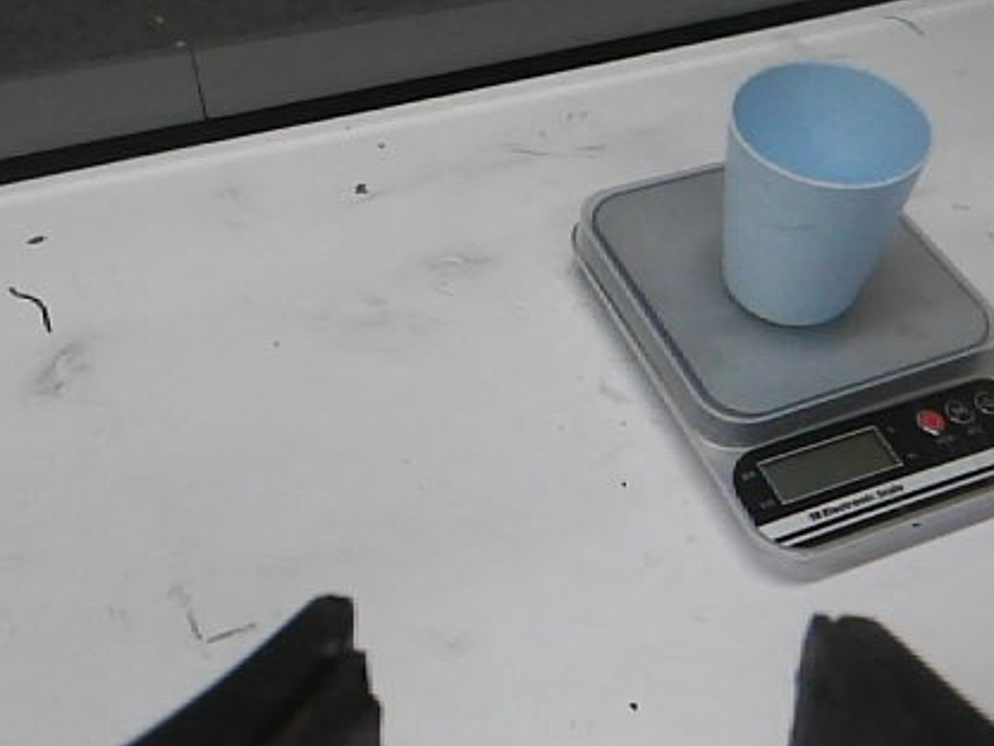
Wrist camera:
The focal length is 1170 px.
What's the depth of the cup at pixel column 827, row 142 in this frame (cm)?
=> The cup at pixel column 827, row 142 sits about 46.6 cm away.
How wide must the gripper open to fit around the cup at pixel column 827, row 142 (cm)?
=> Best guess: 6.5 cm.
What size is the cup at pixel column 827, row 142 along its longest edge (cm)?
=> About 10.0 cm, I think.
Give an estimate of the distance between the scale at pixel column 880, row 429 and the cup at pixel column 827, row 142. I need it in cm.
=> Looks like 11.6 cm.
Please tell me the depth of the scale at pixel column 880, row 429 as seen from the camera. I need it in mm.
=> 467 mm or so.
